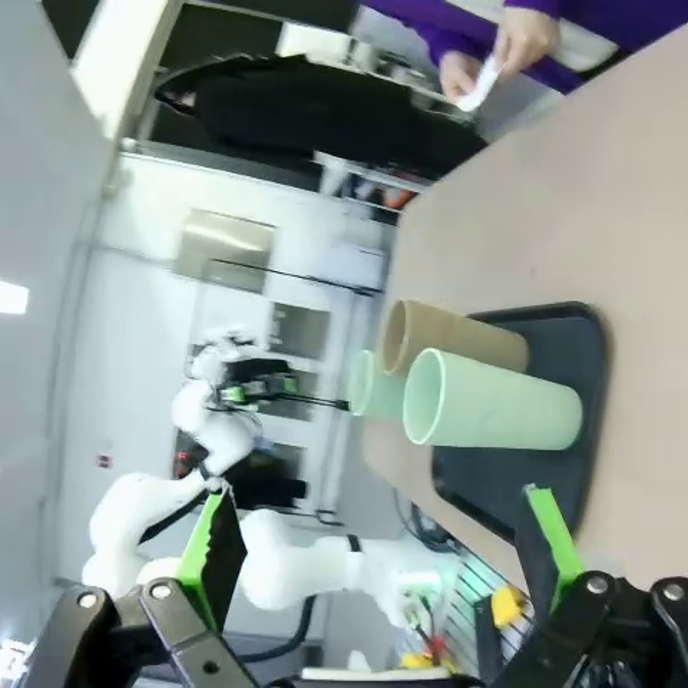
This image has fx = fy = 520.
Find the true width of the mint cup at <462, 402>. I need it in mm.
72 millimetres wide.
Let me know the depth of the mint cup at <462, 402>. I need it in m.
About 0.429 metres from the camera.
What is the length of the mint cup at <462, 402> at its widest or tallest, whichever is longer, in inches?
My estimate is 6.9 inches.
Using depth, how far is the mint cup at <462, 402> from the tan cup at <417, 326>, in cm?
Estimated: 13.2 centimetres.
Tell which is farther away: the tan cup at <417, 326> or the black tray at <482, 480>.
The black tray, it's more distant.
